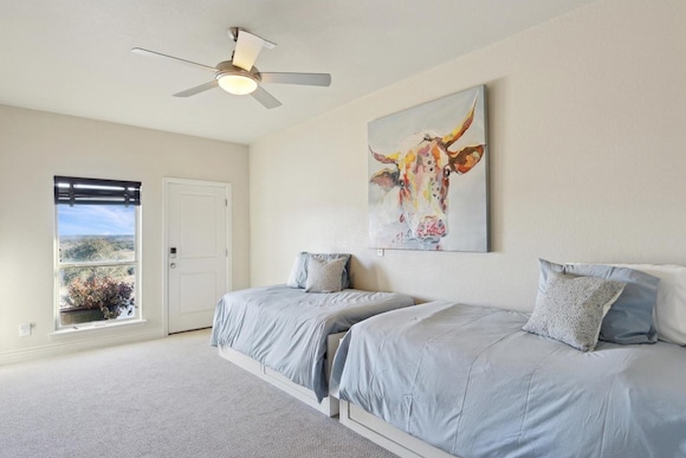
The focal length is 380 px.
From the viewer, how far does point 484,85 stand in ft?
9.36

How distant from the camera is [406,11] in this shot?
7.84 ft

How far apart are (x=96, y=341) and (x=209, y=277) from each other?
1.48m

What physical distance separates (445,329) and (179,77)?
2912 mm

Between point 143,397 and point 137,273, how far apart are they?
2132mm

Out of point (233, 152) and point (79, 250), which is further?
point (233, 152)

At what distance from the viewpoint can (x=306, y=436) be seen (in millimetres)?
2384

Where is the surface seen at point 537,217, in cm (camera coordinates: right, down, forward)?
(132, -8, 260)

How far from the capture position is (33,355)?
3.94 m

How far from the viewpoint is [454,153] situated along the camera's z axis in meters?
3.01

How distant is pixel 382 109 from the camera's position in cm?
363

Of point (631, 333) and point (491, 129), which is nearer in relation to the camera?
point (631, 333)

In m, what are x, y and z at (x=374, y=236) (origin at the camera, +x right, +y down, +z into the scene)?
(0.30, 0.07, 3.67)

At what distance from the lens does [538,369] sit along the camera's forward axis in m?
1.63

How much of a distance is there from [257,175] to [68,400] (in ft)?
11.2

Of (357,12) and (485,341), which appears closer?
(485,341)

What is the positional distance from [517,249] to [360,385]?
1440 millimetres

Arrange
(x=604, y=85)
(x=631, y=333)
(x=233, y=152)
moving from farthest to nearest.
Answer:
(x=233, y=152), (x=604, y=85), (x=631, y=333)

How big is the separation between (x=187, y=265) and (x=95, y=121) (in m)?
1.99

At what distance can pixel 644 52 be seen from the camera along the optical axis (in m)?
2.18

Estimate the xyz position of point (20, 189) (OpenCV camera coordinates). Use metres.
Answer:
(-3.33, -0.40, 3.94)

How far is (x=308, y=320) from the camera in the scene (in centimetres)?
283

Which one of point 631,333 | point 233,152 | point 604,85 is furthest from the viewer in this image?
point 233,152
